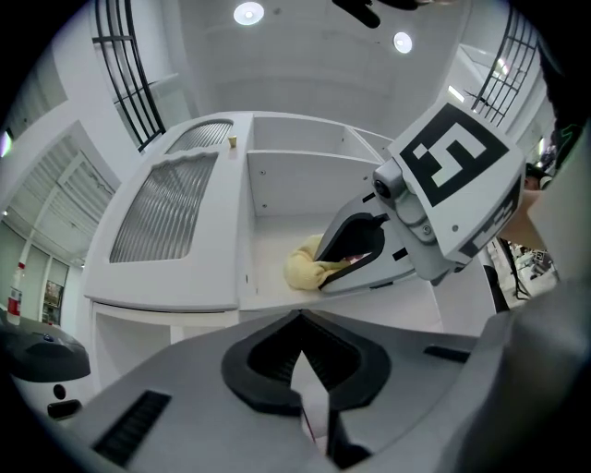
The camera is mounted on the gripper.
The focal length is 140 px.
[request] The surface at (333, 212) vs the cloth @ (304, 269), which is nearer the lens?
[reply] The cloth @ (304, 269).
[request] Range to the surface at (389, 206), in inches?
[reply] 4.2 inches.
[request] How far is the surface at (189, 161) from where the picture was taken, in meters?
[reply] 0.244 meters.
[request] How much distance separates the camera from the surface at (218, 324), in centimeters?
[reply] 12.2 centimeters.
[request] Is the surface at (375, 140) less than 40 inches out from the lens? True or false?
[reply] True.
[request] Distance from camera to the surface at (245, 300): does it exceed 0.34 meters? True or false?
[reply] False.
